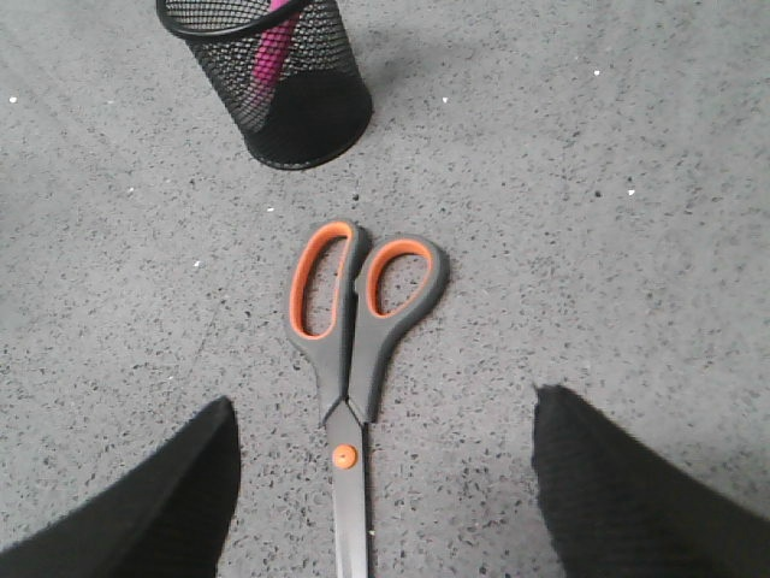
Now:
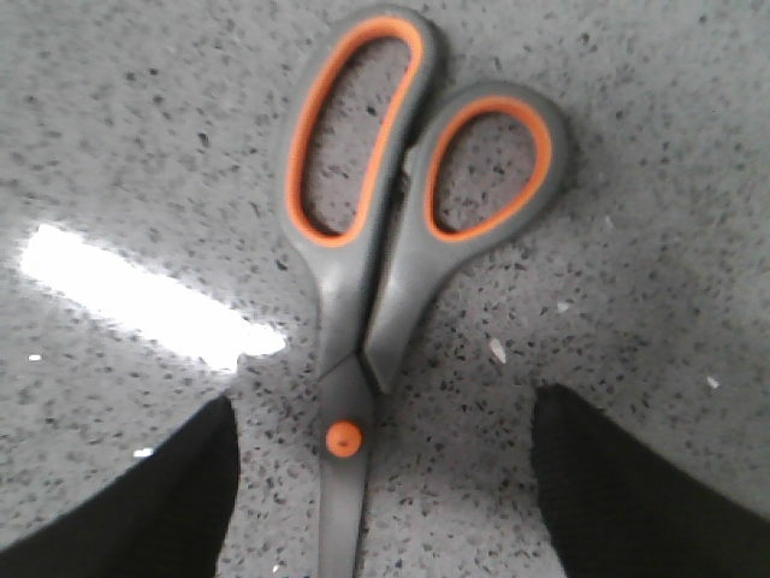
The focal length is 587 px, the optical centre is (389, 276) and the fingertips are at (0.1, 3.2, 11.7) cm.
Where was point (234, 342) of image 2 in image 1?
[271, 421]
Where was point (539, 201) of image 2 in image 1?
[439, 288]
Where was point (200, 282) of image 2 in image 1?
[249, 390]
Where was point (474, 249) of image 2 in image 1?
[404, 317]
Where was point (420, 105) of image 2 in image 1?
[358, 259]
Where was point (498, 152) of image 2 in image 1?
[410, 274]
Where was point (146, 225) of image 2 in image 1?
[217, 367]
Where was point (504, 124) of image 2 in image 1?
[410, 259]
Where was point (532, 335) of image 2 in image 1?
[457, 367]
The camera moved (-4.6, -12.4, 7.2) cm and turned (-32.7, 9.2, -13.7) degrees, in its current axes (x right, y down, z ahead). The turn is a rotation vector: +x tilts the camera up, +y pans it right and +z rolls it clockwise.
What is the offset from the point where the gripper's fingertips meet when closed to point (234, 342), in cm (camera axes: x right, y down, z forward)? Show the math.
Match in image 1: (271, 421)
Lens distortion: small
Without the rotation = (271, 421) rotated by (32.7, -9.2, 13.7) degrees = (169, 28)
Parallax in y = 28 - 342 = -314 px
Pixels from centre = 28 - 276 = -248 px
Depth = (focal length · move down - pixels from centre · move ahead) / parallax = (587 · (-12.4) - (-248) · 7.2) / (-314) = (-7278.8 - (-1785.6)) / (-314) = -5493.2 / (-314) = 17.5 cm
Right of the camera = (x - centre x) · depth / focal length = (234 - 389) · 17.5 / 587 = -4.6 cm
Down from the camera = (y - centre y) · depth / focal length = (342 - 276) · 17.5 / 587 = 2.0 cm
From the fingertips = (right, down, depth) - fingertips = (-4.6, 2.0, 17.5) - (0.1, 3.2, 11.7) = (-4.7, -1.2, 5.8) cm
Between the fingers? no
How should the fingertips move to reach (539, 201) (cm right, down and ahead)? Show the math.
Match in image 1: (439, 288)
Lens distortion: small
Without the rotation = (439, 288) rotated by (32.7, -9.2, 13.7) degrees = (384, -79)
Parallax in y = -79 - 201 = -280 px
Pixels from centre = -79 - 276 = -355 px
Depth = (focal length · move down - pixels from centre · move ahead) / parallax = (587 · (-12.4) - (-355) · 7.2) / (-280) = (-7278.8 - (-2556)) / (-280) = -4722.8 / (-280) = 16.9 cm
Right of the camera = (x - centre x) · depth / focal length = (539 - 389) · 16.9 / 587 = 4.3 cm
Down from the camera = (y - centre y) · depth / focal length = (201 - 276) · 16.9 / 587 = -2.2 cm
From the fingertips = (right, down, depth) - fingertips = (4.3, -2.2, 16.9) - (0.1, 3.2, 11.7) = (4.2, -5.4, 5.2) cm
Between the fingers? no
